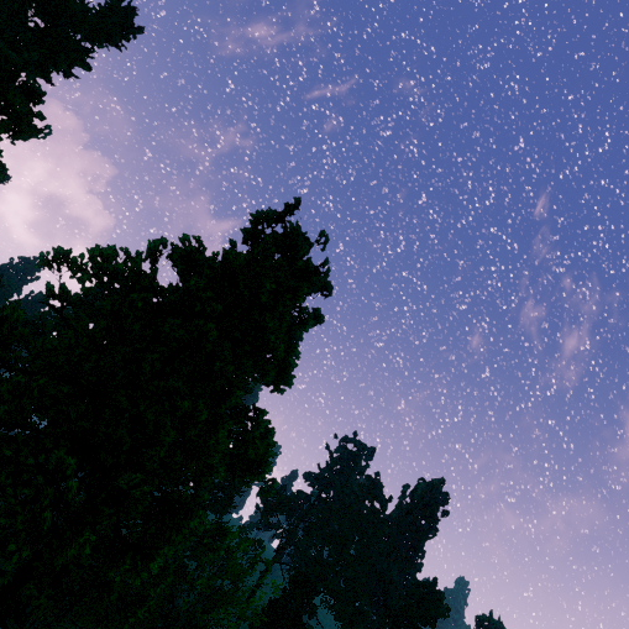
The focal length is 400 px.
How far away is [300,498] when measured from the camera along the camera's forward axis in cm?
7718

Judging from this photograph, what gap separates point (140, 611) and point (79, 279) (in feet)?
41.6

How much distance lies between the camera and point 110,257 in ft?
36.6

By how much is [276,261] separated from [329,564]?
225ft

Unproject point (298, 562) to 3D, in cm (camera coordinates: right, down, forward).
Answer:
(-303, 4778, 7465)

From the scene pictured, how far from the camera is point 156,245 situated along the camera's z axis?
46.2 feet

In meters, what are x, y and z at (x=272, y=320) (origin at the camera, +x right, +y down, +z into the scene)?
(-1.64, 0.28, 15.76)

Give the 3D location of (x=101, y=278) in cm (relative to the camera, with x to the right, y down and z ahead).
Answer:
(-561, -92, 1089)

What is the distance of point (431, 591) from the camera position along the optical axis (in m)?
60.3

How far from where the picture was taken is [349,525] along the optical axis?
70605 mm

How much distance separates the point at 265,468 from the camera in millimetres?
19701

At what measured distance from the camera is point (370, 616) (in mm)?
68388

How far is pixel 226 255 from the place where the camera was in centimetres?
1515

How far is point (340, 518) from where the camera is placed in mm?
75716
